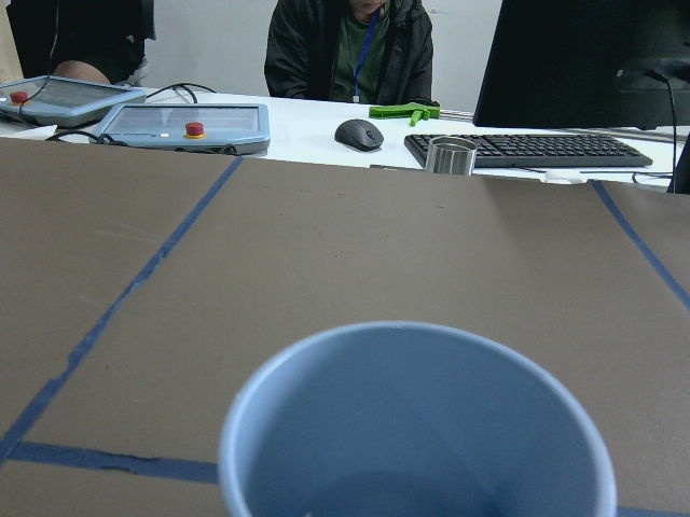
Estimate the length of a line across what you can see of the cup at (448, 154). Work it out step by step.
Physical size ≈ 5.7 cm
Edge pixels: (427, 153), (475, 157)
Size in pixels = √((475 - 427)² + (157 - 153)²) = 48 px
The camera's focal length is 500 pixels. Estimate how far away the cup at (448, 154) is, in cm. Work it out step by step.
Distance = focal length · physical size / size in pixels = 500 · 5.7 / 48 = 59.4 cm
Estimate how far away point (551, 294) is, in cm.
37.1
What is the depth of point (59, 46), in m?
1.351
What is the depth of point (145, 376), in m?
0.277
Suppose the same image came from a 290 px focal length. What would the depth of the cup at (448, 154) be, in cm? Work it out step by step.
Distance = focal length · physical size / size in pixels = 290 · 5.7 / 48 = 34.4 cm
